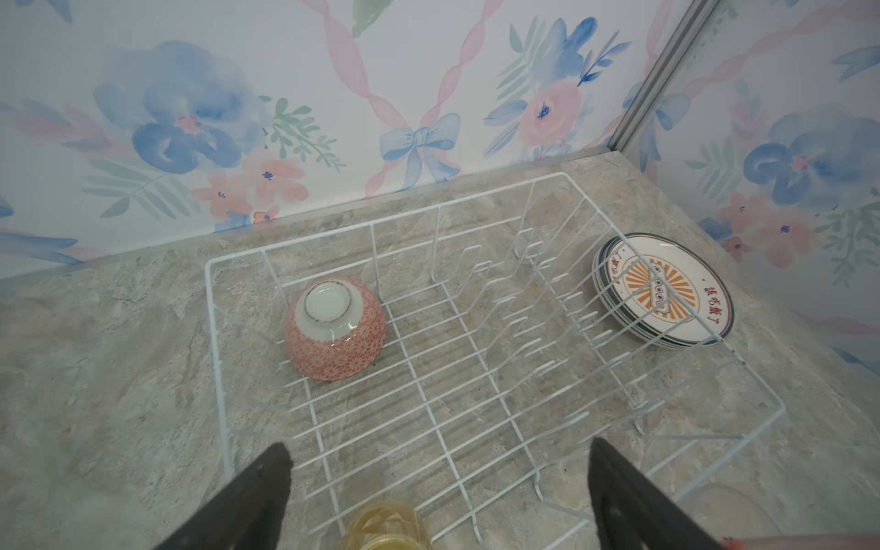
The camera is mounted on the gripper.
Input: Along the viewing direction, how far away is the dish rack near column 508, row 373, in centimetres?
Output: 38.9 cm
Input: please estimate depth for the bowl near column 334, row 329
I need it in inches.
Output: 12.3 in
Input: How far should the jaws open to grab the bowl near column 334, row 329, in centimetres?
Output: 10.6 cm
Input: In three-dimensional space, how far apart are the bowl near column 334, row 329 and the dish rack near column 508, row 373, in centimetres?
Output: 21.9 cm
